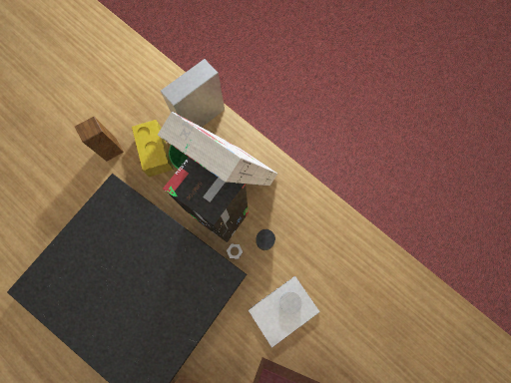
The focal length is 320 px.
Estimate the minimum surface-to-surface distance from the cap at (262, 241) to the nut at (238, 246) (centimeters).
About 2 centimeters
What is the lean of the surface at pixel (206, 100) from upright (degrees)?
About 0°
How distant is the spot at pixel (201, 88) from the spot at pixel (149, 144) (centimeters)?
About 12 centimeters
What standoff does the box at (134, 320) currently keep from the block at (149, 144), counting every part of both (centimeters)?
About 3 centimeters
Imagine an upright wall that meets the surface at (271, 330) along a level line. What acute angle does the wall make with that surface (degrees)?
About 90°
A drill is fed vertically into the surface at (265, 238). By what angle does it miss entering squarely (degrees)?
About 0°
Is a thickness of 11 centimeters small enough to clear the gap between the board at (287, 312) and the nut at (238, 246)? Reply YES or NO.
NO
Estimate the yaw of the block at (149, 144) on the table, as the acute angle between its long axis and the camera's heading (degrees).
About 19°
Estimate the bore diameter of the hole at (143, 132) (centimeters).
About 2 centimeters
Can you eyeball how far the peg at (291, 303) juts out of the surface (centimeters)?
About 1 centimeter
